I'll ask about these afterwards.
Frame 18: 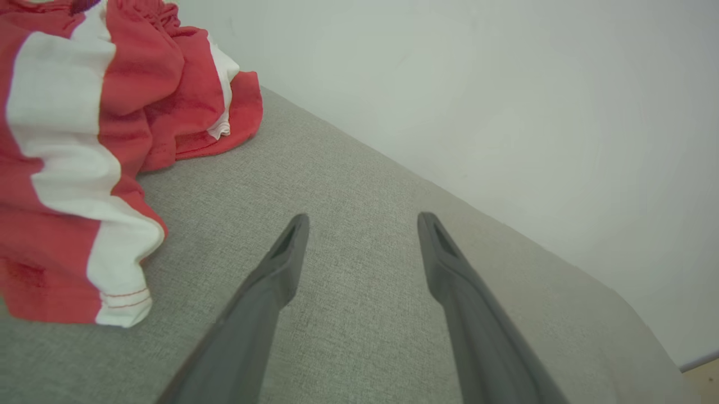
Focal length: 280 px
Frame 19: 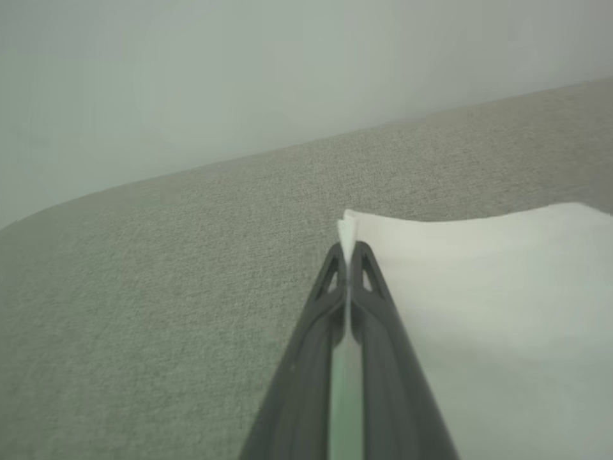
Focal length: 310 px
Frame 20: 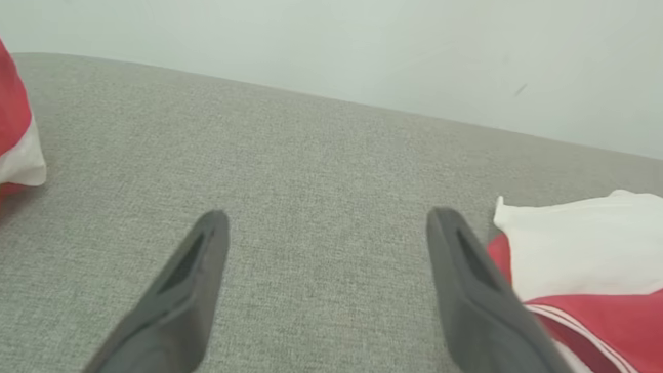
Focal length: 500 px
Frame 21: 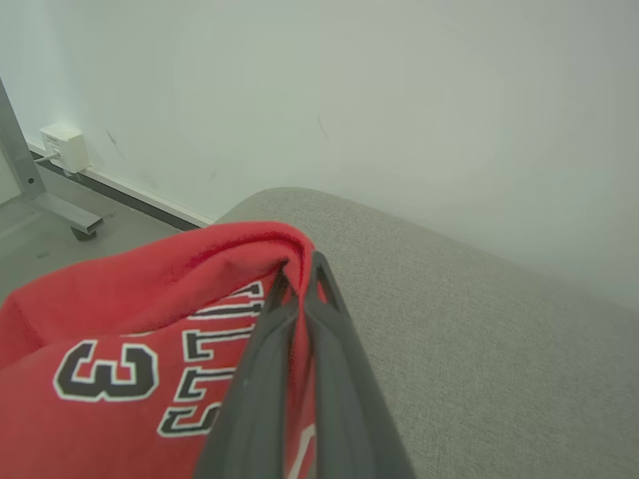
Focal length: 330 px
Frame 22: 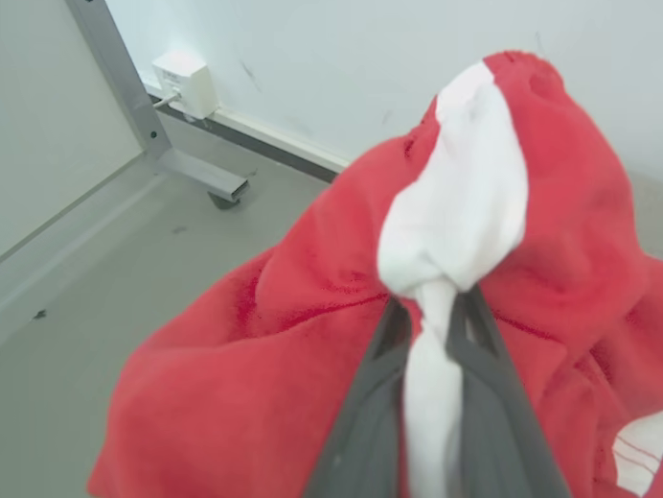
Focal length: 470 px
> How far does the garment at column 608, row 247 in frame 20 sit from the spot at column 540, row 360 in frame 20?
The direct distance between the spot at column 540, row 360 in frame 20 and the garment at column 608, row 247 in frame 20 works out to 9 in.
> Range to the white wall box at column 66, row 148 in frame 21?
As far as I can tell, the white wall box at column 66, row 148 in frame 21 is 27 in from the camera.
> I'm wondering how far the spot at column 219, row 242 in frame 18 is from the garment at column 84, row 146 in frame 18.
The direct distance between the garment at column 84, row 146 in frame 18 and the spot at column 219, row 242 in frame 18 works out to 4 in.
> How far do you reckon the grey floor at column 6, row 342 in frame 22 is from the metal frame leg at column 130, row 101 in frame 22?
The direct distance between the grey floor at column 6, row 342 in frame 22 and the metal frame leg at column 130, row 101 in frame 22 works out to 16 in.
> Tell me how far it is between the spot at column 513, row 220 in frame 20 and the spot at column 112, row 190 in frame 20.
Straight-line distance, the spot at column 513, row 220 in frame 20 to the spot at column 112, row 190 in frame 20: 9 in.
